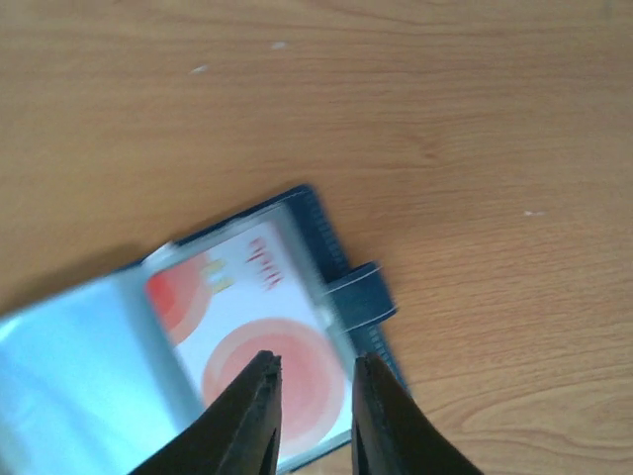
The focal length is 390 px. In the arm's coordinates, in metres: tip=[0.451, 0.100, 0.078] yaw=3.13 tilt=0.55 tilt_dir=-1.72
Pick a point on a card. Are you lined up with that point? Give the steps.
Card: at (235, 301)
Spot straight below the gripper: (312, 329)
Error right in the picture: about -0.029 m
Error up in the picture: about 0.011 m
Picture right, in the arm's axes = (cos(yaw), sin(yaw)) = (cos(3.13), sin(3.13)) = (-1.000, 0.012)
Picture up, in the arm's axes = (-sin(yaw), cos(yaw)) = (-0.012, -1.000)
Move = error right * picture right + error up * picture up = -0.029 * (-1.000, 0.012) + 0.011 * (-0.012, -1.000) = (0.029, -0.011) m
Goal = tip + move = (0.451, 0.100) + (0.029, -0.011) = (0.480, 0.089) m
Length of the move = sqrt(0.029^2 + (-0.011)^2) = 0.031 m
Lined up (within 0.02 m)? 0.031 >= 0.02, so no
